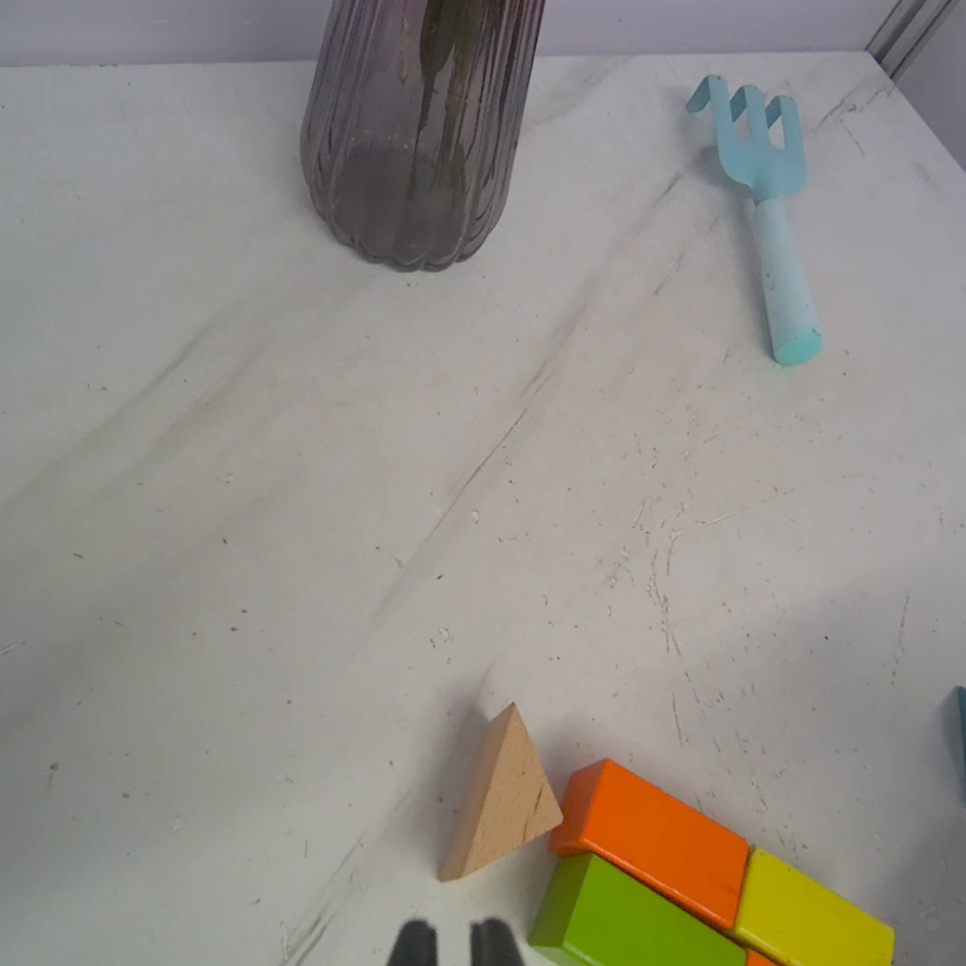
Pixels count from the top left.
What's the minimum gripper opening that fits around the orange block located at [627, 822] (millimetres)? Use a full sentence. Answer: The orange block located at [627, 822] has a width of 29 mm.
How long is the orange block located at [627, 822] please (millimetres)? Use a full sentence. Answer: The actual length of the orange block located at [627, 822] is close to 66 mm.
What's the distance to the orange block located at [627, 822] from the camera position (millimetres)? Use a full sentence. Answer: The distance from the camera to the orange block located at [627, 822] is 236 mm.
